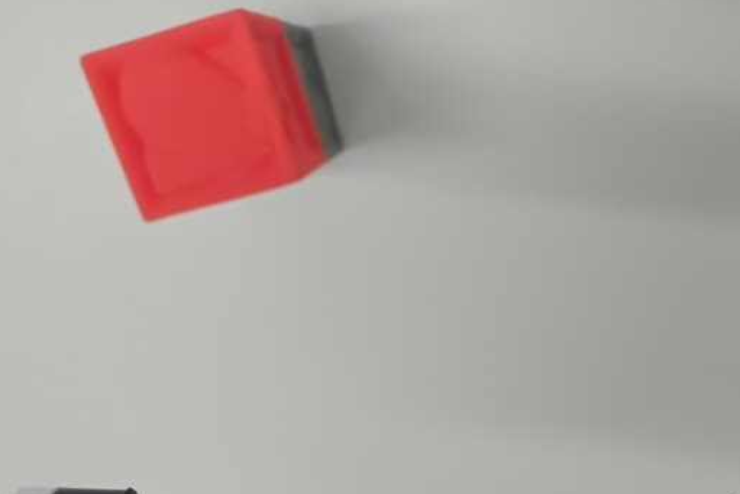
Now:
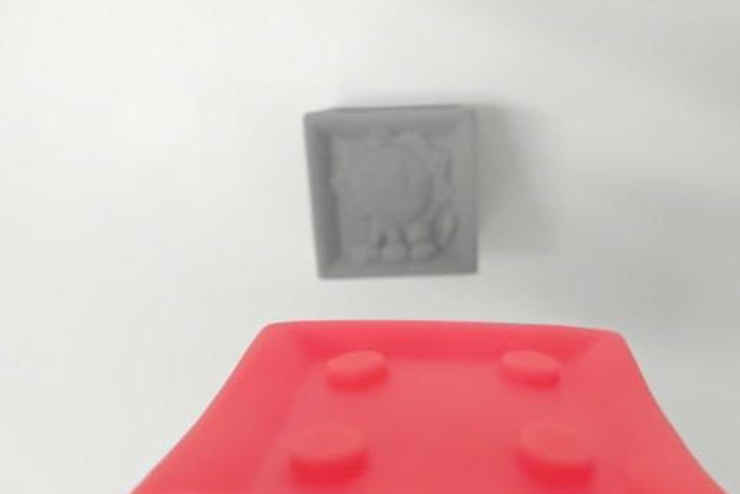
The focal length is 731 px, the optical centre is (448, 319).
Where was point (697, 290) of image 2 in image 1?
[544, 154]
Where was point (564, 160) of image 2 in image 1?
[400, 61]
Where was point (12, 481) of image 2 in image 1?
[13, 436]
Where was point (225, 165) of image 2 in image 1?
hidden
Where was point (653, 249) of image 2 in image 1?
[497, 125]
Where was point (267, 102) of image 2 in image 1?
hidden
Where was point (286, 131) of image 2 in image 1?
hidden
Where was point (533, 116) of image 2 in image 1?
[364, 28]
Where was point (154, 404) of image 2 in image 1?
[112, 347]
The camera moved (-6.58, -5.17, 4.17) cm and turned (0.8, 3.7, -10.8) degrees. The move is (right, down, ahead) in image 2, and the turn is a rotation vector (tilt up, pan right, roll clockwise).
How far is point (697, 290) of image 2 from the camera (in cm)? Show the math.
Same point in image 1: (544, 154)
Lens distortion: small
Corrected for the turn = (544, 154) rotated by (-0.8, -3.7, 10.8) degrees = (524, 182)
Parallax in x = 524 - 697 = -173 px
Pixels from centre = 524 - 448 = 76 px
Depth = (focal length * move right - pixels from centre * move ahead) / parallax = (731 * (-6.58) - 76 * 4.17) / (-173) = (-4809.98 - 316.92) / (-173) = -5126.9 / (-173) = 29.6 cm
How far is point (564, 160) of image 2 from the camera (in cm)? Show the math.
Same point in image 1: (400, 61)
Lens distortion: small
Corrected for the turn = (400, 61) rotated by (-0.8, -3.7, 10.8) degrees = (401, 62)
Parallax in x = 401 - 564 = -163 px
Pixels from centre = 401 - 448 = -47 px
Depth = (focal length * move right - pixels from centre * move ahead) / parallax = (731 * (-6.58) - (-47) * 4.17) / (-163) = (-4809.98 - (-195.99)) / (-163) = -4613.99 / (-163) = 28.3 cm
